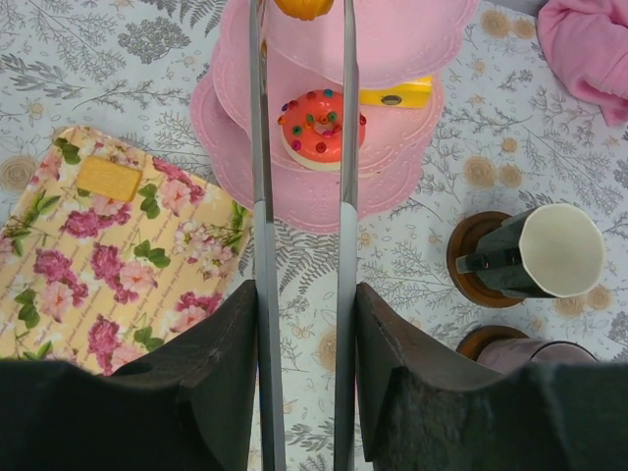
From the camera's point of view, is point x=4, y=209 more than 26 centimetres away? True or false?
true
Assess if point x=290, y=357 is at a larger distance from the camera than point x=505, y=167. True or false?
false
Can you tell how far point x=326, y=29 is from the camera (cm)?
25.1
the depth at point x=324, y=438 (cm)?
42.2
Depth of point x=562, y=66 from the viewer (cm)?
52.5
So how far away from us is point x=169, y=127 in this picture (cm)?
44.9
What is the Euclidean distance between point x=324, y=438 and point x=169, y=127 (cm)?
35.9
